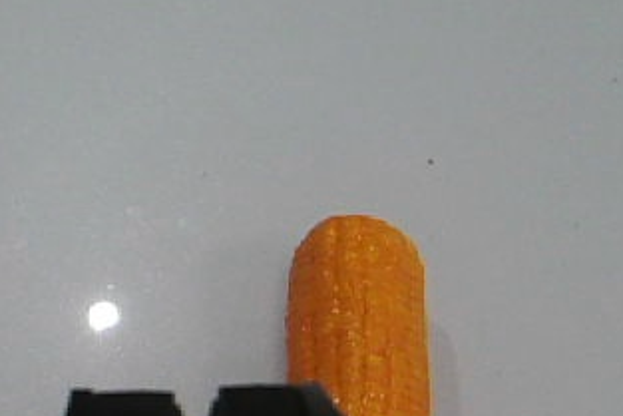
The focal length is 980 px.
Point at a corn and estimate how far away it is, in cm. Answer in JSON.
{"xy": [357, 277], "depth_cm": 34.2}
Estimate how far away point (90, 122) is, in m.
0.47
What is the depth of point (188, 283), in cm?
40.4
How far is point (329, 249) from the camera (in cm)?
35.3
